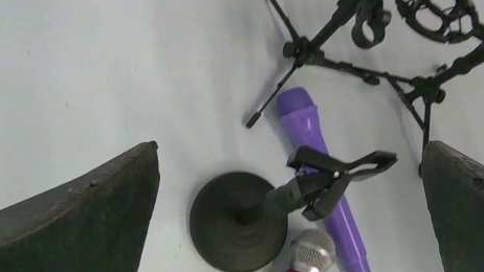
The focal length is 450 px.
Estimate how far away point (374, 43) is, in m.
0.443
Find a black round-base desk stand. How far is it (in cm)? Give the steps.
Location: (237, 234)
Opposite edges: (215, 178), (258, 268)
Apparent size = √((258 − 215)² + (268 − 178)²) = 100 px
Real size ≈ 10.6 cm
Depth = focal length × real size / apparent size = 450 × 10.6 / 100 = 47.7 cm
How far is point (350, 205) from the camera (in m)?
0.566
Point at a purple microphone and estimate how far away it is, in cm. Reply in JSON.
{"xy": [299, 114], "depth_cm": 53.6}
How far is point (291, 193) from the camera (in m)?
0.323
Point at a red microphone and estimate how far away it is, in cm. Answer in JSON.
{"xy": [314, 254], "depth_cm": 47.2}
